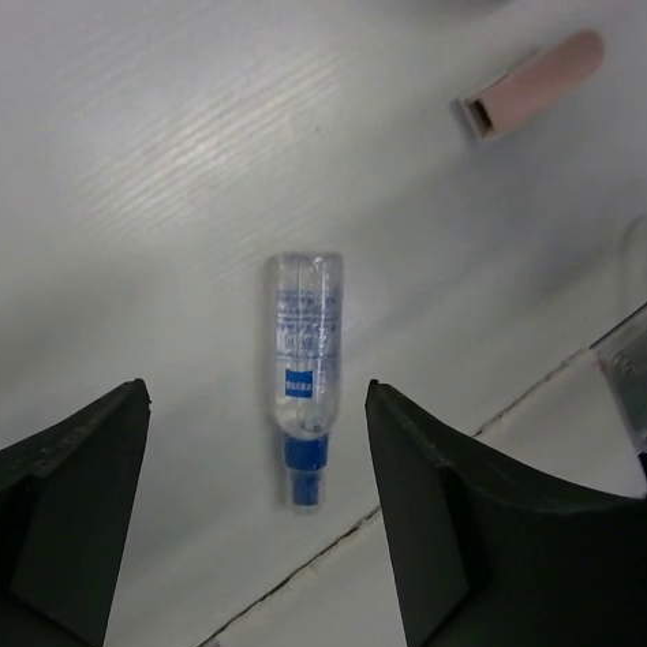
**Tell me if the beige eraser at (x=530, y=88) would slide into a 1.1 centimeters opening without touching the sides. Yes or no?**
no

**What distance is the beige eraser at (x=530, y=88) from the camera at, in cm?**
26.5 centimeters

